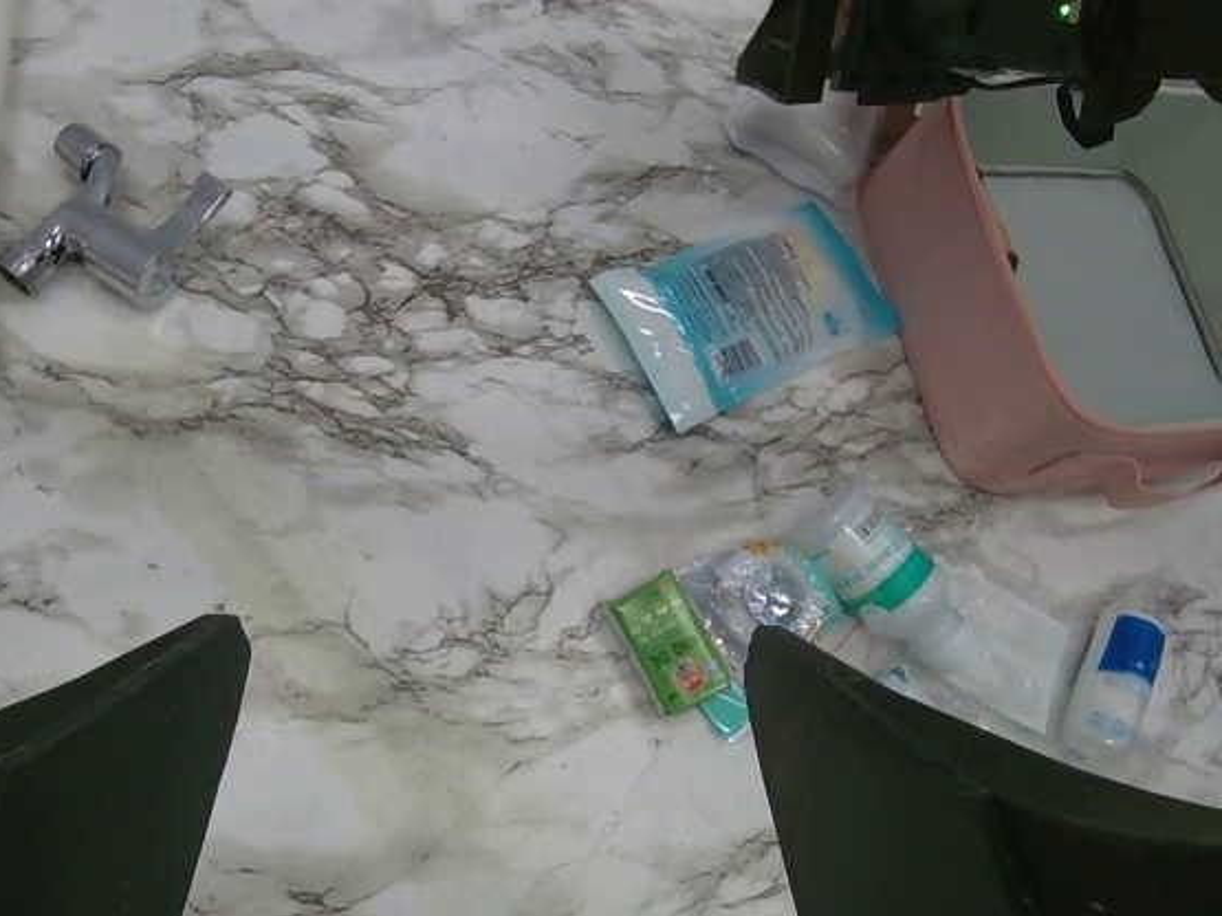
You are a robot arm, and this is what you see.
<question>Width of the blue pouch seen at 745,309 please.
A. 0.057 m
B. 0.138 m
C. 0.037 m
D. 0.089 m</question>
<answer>D</answer>
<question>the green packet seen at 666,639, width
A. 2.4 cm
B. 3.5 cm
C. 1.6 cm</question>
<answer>B</answer>
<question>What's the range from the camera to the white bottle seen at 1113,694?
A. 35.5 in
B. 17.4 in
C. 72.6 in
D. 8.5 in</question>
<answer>B</answer>
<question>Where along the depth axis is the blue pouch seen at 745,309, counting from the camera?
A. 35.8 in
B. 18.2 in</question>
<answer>B</answer>
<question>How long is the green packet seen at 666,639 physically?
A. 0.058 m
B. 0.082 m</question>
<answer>A</answer>
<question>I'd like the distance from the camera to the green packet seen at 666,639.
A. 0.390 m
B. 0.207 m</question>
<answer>A</answer>
